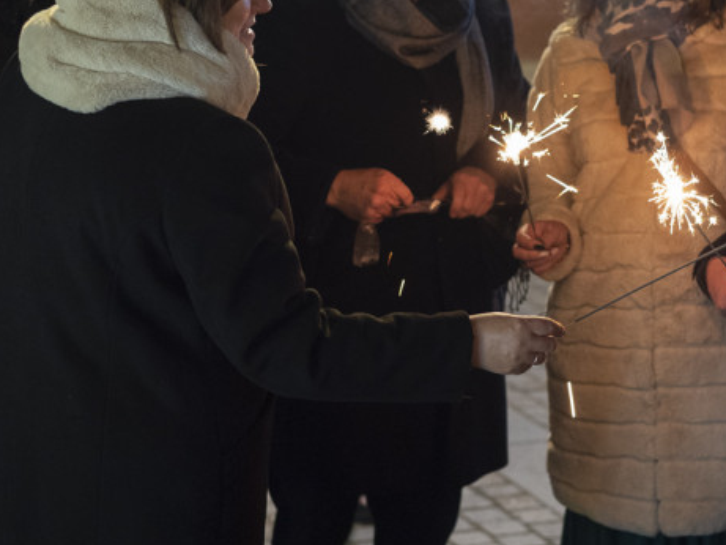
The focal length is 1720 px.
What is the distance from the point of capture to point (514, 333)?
2.99 m

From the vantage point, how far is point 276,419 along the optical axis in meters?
4.18

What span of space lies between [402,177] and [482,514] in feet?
7.20

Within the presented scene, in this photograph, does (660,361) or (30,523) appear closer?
(30,523)

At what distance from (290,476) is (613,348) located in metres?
0.86

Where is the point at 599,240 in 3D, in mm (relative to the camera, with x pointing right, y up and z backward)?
(524, 71, -3801)

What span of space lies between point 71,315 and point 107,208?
19 cm

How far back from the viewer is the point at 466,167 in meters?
4.10

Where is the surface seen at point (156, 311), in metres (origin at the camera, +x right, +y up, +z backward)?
(-0.33, -0.06, -2.79)

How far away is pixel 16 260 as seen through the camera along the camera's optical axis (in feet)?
9.40

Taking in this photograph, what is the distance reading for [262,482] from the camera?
300 centimetres

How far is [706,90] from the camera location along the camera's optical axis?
3771 mm

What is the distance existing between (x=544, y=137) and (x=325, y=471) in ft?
3.11

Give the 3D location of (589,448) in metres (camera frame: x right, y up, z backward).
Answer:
(0.51, -0.40, -3.89)

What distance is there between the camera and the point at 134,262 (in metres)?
2.76

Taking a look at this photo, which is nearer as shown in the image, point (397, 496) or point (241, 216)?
point (241, 216)

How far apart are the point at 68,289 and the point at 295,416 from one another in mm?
1403

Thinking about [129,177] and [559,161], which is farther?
[559,161]

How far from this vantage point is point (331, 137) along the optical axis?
4101 mm

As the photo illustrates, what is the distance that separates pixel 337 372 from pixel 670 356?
1191 millimetres

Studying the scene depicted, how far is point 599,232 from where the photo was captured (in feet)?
12.5
